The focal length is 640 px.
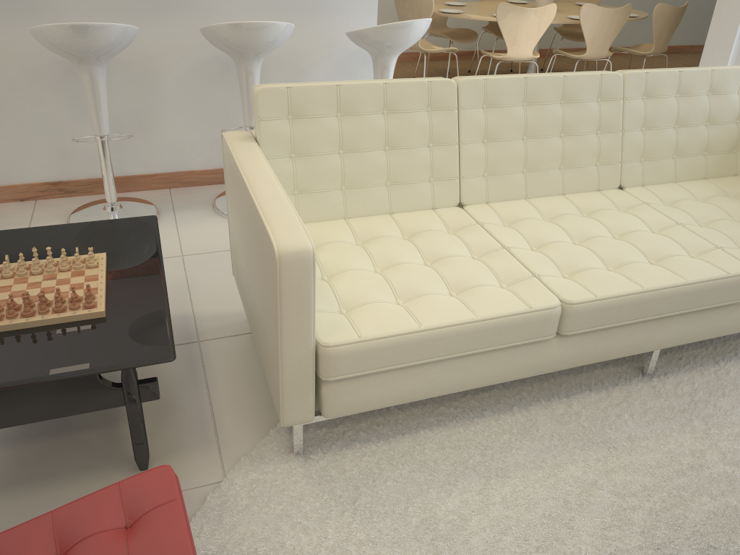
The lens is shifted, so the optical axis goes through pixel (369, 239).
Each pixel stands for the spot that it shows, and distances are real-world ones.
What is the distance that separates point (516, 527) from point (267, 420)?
0.83 metres

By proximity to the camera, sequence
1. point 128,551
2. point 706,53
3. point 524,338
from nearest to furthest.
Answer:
1. point 128,551
2. point 524,338
3. point 706,53

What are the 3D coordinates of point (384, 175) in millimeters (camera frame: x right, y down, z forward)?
(56, -243, 2434)

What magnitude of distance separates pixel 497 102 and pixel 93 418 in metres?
1.85

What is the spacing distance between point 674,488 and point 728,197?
1.45 metres

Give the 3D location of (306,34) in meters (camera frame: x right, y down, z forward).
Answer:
(-0.35, -1.15, 3.59)

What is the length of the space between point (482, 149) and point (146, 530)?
6.00 ft

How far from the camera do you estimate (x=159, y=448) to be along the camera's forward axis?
1951 millimetres

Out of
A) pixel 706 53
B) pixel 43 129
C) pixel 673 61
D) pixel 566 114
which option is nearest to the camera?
pixel 566 114

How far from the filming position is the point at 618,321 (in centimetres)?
207

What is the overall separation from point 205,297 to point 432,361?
1216mm

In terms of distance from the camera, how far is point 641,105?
2.77 meters

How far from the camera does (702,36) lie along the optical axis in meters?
8.41

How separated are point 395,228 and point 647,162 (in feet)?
4.15

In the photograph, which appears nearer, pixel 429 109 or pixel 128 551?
pixel 128 551

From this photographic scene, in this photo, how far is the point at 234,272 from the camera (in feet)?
8.16

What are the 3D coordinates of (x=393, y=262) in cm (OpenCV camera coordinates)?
(8, 8, 215)

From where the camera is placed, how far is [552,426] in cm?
210

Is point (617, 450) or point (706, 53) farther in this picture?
point (706, 53)

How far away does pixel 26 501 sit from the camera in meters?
1.76

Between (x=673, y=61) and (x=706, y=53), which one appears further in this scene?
(x=673, y=61)

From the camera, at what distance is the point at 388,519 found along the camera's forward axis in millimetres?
1749

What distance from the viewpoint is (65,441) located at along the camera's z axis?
196cm
